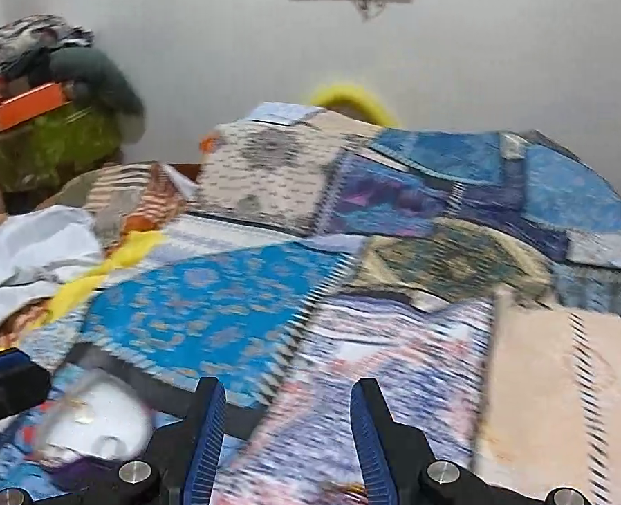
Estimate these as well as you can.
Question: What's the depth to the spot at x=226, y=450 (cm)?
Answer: 28.2 cm

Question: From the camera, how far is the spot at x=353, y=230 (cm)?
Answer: 65.3 cm

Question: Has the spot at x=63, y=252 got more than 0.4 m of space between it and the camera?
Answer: yes

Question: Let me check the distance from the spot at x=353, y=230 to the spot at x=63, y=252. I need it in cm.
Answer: 64.2 cm

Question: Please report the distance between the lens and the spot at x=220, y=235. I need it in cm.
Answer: 64.9 cm

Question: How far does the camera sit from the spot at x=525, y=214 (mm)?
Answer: 628 mm

